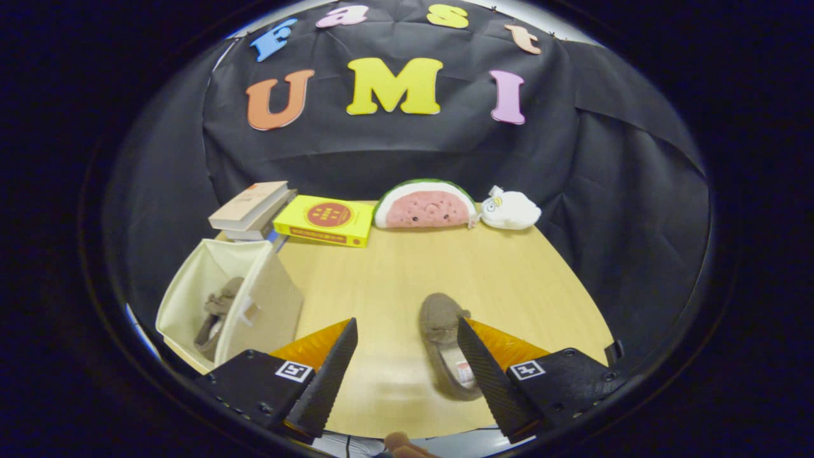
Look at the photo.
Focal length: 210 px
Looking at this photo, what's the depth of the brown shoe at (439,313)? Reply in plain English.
The depth is 28.4 cm.
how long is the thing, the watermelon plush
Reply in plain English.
28.6 cm, roughly.
